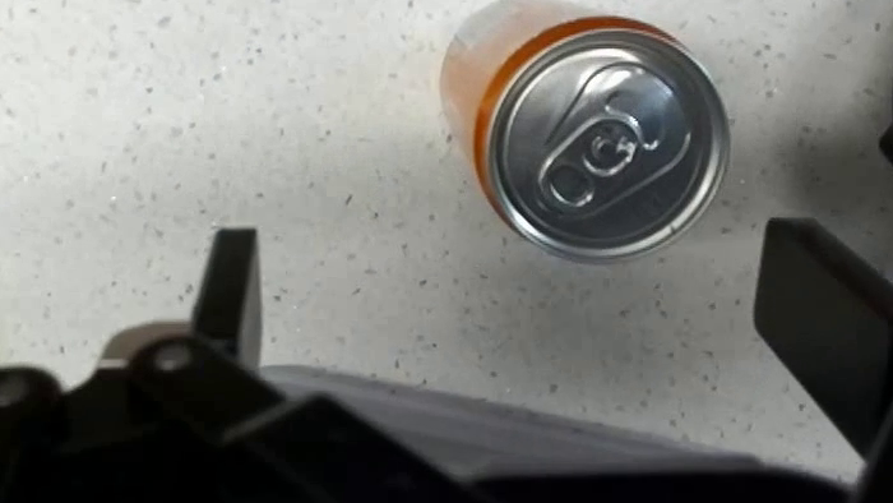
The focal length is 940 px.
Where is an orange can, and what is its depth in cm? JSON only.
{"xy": [578, 97], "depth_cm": 20.8}
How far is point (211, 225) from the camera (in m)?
0.324
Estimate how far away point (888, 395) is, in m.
0.126
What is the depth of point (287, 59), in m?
0.312
